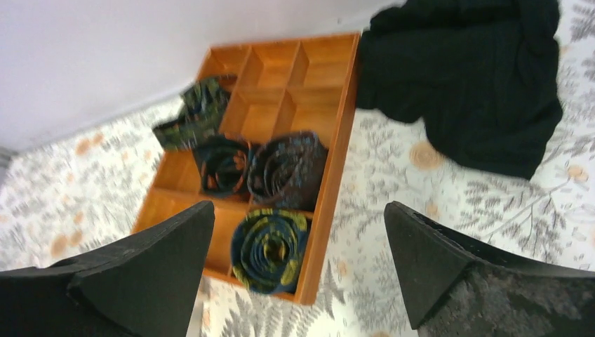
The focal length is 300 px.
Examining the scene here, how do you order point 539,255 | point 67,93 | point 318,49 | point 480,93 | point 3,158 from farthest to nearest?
point 3,158, point 67,93, point 318,49, point 480,93, point 539,255

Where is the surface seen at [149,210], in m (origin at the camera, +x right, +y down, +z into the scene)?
(-0.214, 0.055, 0.426)

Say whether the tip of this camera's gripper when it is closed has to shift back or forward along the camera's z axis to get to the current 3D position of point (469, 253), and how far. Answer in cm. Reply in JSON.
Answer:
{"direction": "back", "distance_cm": 6.7}

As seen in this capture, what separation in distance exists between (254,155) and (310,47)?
0.20m

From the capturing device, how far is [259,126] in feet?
1.50

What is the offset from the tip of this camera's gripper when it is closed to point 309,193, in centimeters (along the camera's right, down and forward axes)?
(1.0, 0.5, 17.9)

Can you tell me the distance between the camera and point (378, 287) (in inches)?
12.52

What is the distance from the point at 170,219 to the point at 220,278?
0.24 meters

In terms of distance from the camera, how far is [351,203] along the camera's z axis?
0.36 m

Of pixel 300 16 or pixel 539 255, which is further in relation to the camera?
pixel 300 16

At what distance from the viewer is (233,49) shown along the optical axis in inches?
19.20

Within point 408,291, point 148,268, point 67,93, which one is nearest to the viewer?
point 148,268

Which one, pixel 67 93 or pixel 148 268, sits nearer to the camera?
pixel 148 268

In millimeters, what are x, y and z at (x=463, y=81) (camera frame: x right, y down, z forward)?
(179, -99, 331)

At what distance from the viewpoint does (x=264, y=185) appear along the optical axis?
35.4 centimetres

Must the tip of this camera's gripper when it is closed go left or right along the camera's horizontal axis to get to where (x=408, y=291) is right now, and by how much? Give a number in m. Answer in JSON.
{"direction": "right", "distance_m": 0.044}

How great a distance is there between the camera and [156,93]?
0.58m

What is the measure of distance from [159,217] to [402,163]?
0.35m

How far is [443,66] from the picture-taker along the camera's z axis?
33.7 centimetres

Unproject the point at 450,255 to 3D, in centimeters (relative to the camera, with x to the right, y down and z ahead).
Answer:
(4.2, 2.3, 8.5)

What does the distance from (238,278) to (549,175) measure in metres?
0.33

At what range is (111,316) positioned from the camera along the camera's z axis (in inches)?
2.78

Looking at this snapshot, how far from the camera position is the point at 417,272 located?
0.11 metres

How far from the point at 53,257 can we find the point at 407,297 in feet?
2.03

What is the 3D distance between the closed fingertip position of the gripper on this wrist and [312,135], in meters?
0.20

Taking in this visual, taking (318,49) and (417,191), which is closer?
(417,191)

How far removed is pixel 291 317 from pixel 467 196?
0.23 meters
